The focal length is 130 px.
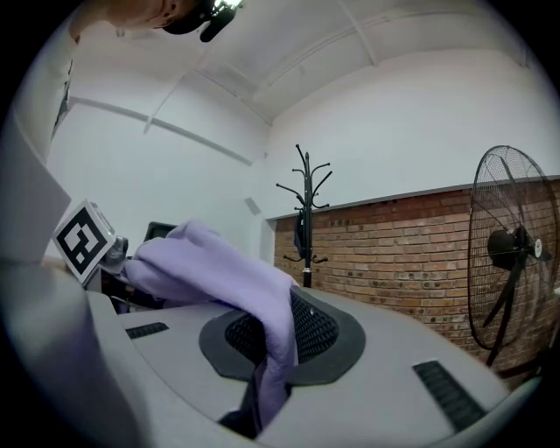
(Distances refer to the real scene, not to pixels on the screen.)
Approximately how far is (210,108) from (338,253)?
2.11 metres

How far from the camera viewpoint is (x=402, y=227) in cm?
70.9

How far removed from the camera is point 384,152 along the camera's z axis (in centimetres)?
71.9

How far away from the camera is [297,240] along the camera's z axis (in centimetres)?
74.0

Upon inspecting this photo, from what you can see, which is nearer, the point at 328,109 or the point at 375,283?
the point at 375,283

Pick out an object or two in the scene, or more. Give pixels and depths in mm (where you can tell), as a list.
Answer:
- coat rack [304,210]: 770 mm
- lilac garment [279,338]

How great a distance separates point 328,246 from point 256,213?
0.89m

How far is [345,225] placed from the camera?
1004 millimetres

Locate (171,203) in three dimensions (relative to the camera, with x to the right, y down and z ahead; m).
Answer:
(-0.994, -0.168, 0.945)

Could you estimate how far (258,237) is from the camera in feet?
4.72

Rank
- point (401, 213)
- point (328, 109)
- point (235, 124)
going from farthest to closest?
1. point (235, 124)
2. point (328, 109)
3. point (401, 213)

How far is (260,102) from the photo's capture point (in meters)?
1.53

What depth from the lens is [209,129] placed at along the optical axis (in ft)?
3.87

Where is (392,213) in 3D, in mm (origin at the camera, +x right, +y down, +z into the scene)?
(752, -66, 767)

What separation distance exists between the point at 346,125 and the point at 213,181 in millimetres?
1388

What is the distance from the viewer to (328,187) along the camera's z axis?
3.287ft

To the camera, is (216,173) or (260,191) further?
(260,191)

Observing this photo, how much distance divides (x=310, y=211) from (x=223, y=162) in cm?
118.0
